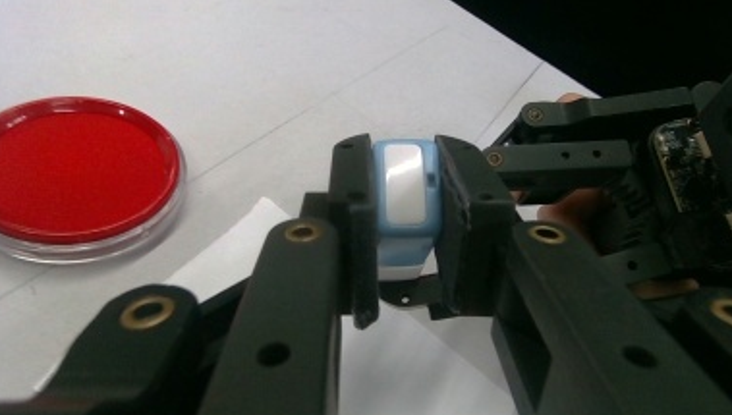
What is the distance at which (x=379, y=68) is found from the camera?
0.318 metres

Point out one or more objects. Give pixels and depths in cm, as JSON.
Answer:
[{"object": "red dish", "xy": [58, 174], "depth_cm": 16.5}, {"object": "white cap", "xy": [404, 188], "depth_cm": 10.3}]

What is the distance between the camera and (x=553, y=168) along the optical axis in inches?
5.28

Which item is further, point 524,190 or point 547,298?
point 524,190

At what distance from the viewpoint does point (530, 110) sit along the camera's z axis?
0.143 meters

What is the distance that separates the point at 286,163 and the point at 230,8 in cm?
14.8

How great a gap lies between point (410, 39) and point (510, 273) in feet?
1.063

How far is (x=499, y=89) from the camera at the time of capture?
1.187 ft

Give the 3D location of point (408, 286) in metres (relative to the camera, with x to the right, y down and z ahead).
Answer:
(0.013, 0.024, 0.127)

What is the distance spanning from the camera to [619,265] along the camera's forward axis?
0.124 meters

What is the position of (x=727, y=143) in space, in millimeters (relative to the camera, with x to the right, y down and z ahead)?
(95, -17, 108)

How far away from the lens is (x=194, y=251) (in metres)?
0.179

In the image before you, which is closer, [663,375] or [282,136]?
[663,375]

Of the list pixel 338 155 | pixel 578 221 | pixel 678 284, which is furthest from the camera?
pixel 578 221

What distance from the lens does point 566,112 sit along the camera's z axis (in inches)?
5.48

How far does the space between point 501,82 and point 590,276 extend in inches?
13.39

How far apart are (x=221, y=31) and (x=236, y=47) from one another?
0.018m

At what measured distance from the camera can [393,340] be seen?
7.28 inches
